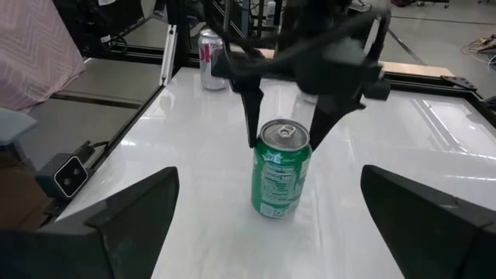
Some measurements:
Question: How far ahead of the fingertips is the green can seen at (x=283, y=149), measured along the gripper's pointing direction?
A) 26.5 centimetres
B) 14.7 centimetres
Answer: B) 14.7 centimetres

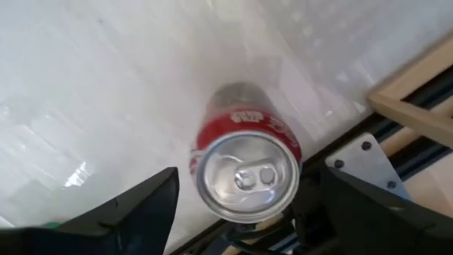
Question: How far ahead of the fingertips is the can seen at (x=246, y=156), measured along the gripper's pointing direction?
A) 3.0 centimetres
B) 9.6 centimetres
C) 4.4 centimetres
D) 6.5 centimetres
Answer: A) 3.0 centimetres

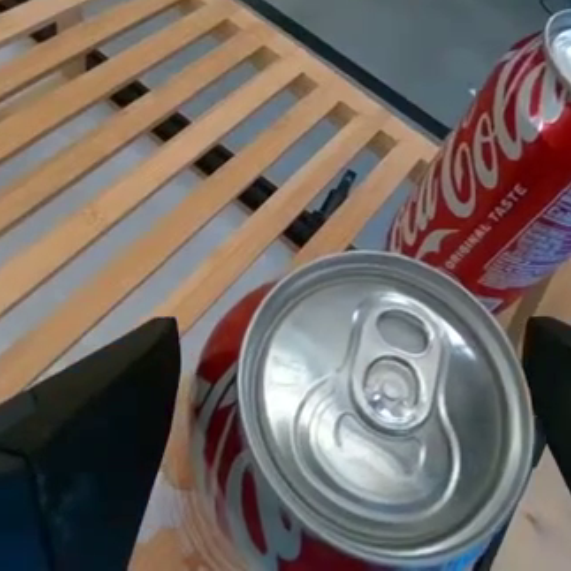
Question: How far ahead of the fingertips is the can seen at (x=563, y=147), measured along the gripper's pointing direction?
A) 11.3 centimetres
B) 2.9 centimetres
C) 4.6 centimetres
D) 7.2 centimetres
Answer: D) 7.2 centimetres

